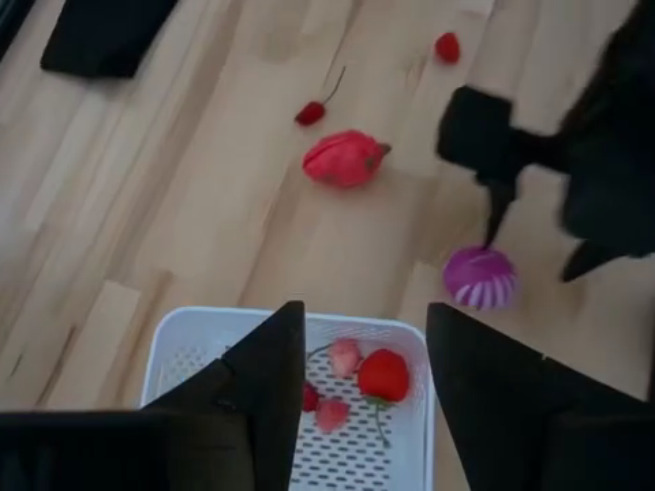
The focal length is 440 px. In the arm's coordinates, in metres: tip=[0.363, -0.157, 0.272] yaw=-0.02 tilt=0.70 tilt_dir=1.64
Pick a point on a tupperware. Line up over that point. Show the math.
Tupperware: pixel (194, 340)
Where the gripper would land: (364, 381)
Offset right in the image ≈ -0.137 m
Offset up in the image ≈ 0.033 m
Image right, in the arm's axes = (cos(yaw), sin(yaw)) = (cos(-0.02), sin(-0.02)) = (1.000, -0.020)
Image up, in the arm's axes = (-sin(yaw), cos(yaw)) = (0.020, 1.000)
Move = offset right × image right + offset up × image up = -0.137 × (1.000, -0.020) + 0.033 × (0.020, 1.000) = (-0.136, 0.036) m
Target = tip + move = (0.363, -0.157) + (-0.136, 0.036) = (0.227, -0.121) m
Length of the move = √((-0.136)² + 0.036²) = 0.141 m
Already lined up (within 0.02 m)? 0.141 ≥ 0.02, so no
